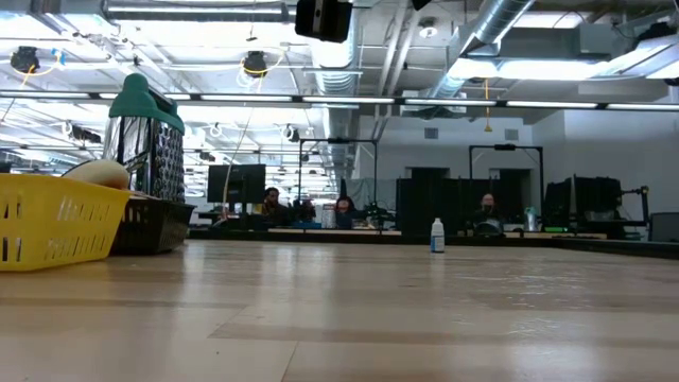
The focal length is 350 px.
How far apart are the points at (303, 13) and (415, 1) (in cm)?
12.8
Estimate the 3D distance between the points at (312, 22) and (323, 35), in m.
0.024
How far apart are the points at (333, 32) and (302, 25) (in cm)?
5.5
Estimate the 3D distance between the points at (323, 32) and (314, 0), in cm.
3.8
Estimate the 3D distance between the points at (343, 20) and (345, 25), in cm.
0.5
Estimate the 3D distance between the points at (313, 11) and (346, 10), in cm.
4.9
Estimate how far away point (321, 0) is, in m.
0.296
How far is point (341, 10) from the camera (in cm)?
28.1
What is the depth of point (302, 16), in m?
0.322
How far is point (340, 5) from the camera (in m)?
0.278
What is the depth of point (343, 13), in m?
0.284
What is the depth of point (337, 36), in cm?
29.0
